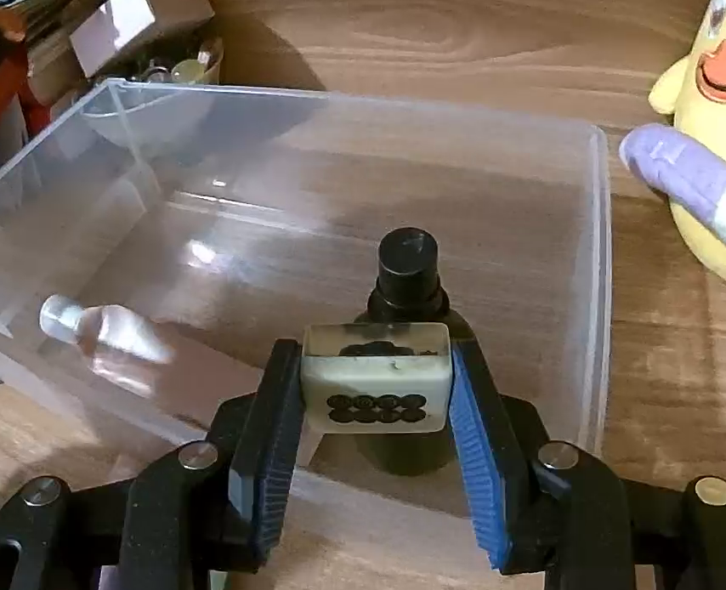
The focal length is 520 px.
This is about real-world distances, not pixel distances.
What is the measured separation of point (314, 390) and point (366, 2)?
0.268m

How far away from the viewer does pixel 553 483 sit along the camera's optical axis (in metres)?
0.074

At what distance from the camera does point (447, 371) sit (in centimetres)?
11.2

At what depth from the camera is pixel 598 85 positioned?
287mm

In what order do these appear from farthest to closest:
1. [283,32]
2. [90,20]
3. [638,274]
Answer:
[283,32]
[90,20]
[638,274]

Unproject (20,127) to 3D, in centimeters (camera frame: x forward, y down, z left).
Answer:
(29.5, -10.8, 24.0)

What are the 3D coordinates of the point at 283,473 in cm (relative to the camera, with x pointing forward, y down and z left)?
(8.7, 3.1, 1.4)

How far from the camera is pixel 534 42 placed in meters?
0.280

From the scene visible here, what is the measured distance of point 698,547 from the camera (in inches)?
2.23

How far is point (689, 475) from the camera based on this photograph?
165 mm

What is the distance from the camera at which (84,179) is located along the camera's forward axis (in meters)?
0.253

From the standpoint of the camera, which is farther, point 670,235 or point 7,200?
point 670,235

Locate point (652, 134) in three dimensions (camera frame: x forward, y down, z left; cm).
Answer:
(19.3, -6.5, -12.4)

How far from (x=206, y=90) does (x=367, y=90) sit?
0.138m

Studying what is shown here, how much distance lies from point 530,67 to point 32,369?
12.08 inches

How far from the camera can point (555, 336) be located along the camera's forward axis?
215 millimetres

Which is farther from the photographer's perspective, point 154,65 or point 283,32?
point 283,32

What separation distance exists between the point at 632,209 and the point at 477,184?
0.338ft

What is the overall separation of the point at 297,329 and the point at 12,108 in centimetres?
25.6

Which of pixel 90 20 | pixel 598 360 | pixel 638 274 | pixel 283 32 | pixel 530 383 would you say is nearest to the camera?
pixel 598 360

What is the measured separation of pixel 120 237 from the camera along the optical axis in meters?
0.279

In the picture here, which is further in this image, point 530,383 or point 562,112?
point 562,112

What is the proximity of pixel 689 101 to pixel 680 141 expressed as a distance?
3.6 cm
